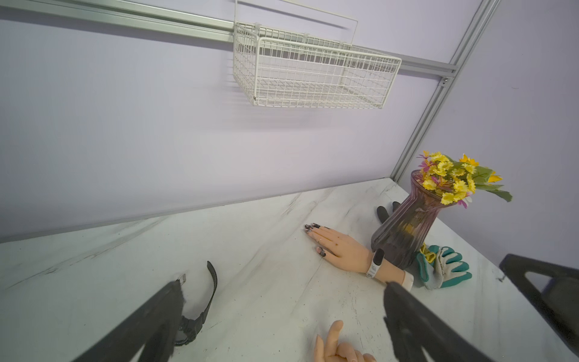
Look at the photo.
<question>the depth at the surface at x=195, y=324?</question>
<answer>312 mm</answer>
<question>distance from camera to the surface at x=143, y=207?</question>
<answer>514 mm</answer>
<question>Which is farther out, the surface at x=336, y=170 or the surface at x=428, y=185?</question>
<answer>The surface at x=336, y=170</answer>
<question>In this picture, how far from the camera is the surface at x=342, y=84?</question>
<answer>494 mm</answer>
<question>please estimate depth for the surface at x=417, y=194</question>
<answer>419 mm</answer>
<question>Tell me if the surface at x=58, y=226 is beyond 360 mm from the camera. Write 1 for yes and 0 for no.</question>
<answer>1</answer>
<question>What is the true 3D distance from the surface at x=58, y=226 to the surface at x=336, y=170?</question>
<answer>757 mm</answer>
